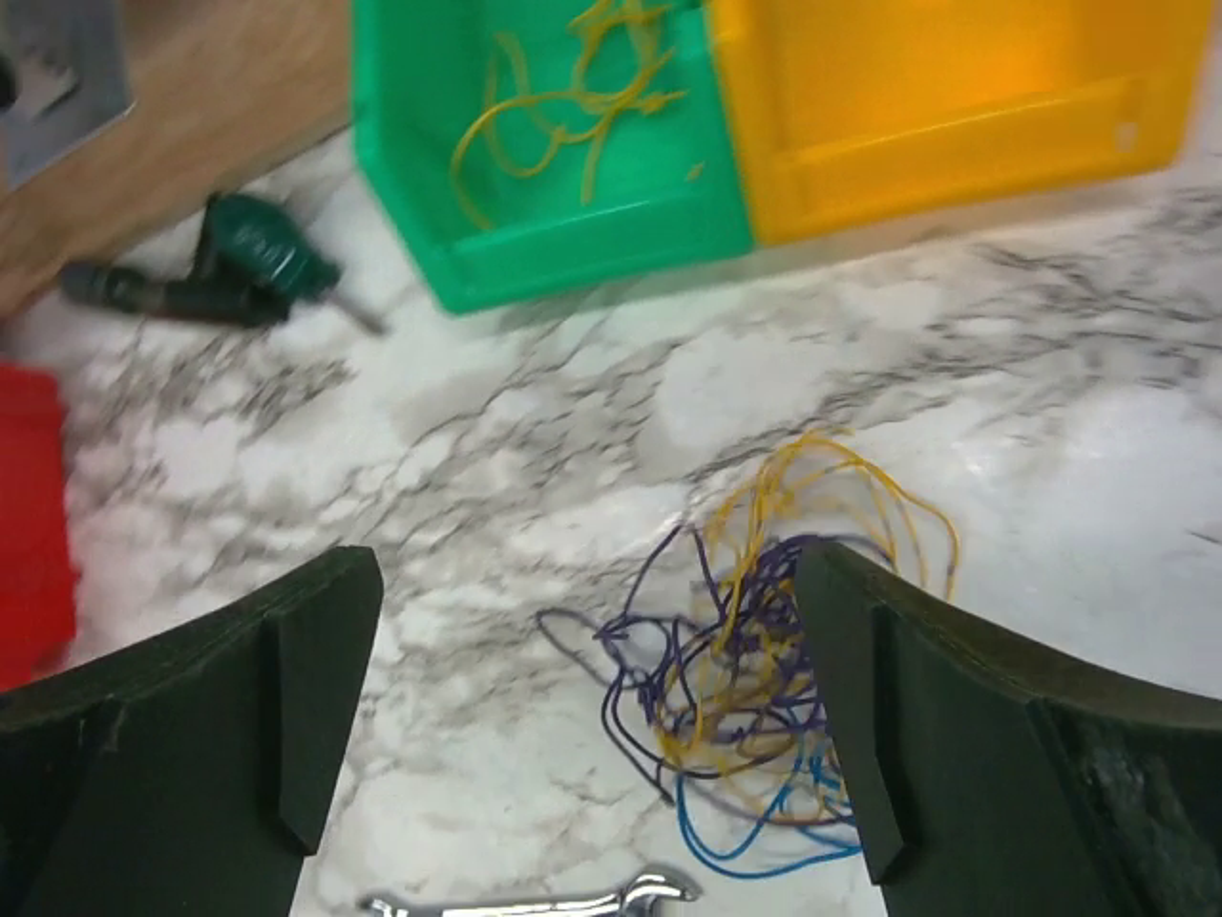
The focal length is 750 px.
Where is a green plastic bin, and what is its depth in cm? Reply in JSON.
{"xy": [669, 209], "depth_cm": 24.4}
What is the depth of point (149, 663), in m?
0.086
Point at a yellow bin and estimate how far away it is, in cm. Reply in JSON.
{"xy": [875, 109], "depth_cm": 26.0}
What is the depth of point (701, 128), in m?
0.222
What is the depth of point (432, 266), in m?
0.270
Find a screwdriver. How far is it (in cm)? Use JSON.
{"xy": [256, 237], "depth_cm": 32.5}
